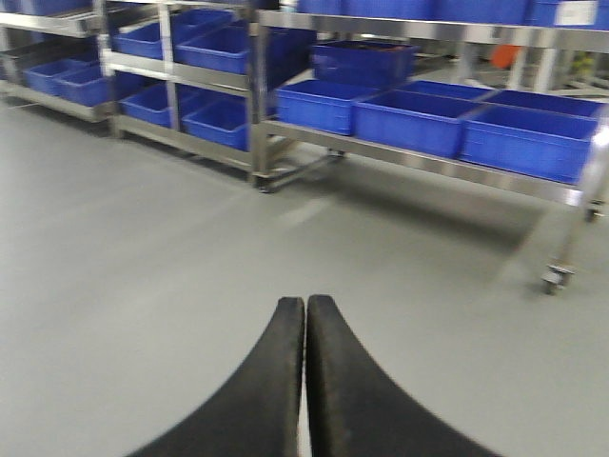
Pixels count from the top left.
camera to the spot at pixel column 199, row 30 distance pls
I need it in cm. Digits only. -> 267.2
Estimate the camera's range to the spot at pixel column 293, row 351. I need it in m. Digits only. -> 0.089
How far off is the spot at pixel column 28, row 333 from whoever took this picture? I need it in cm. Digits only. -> 148.6
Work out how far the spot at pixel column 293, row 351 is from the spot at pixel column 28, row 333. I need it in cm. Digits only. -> 167.3
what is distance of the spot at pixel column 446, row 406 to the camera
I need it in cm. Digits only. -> 126.5
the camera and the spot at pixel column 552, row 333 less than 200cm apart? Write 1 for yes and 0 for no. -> 1
